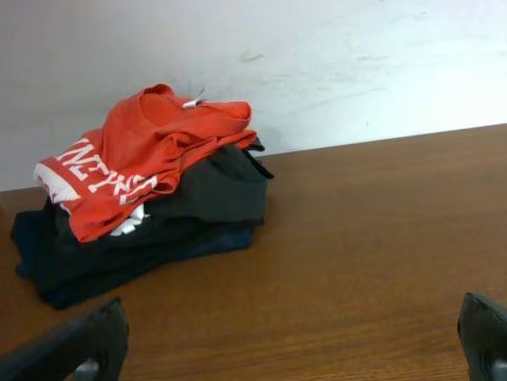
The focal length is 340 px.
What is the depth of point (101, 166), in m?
0.39
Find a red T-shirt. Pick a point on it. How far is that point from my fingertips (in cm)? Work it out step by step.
Where the fingertips would meet: at (292, 313), depth: about 9.5 cm
Red T-shirt: at (127, 160), depth: about 38.2 cm
Ahead = object depth - fingertip depth = 38.2 - 9.5 = 28.7 cm
Right of the fingertips: about -18.8 cm
Down from the fingertips: about -6.9 cm
Straight-line distance = sqrt(ahead^2 + right^2 + down^2) = sqrt(28.7^2 + (-18.8)^2 + (-6.9)^2) = 35.0 cm
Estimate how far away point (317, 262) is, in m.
0.37
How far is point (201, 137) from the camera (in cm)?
39.4
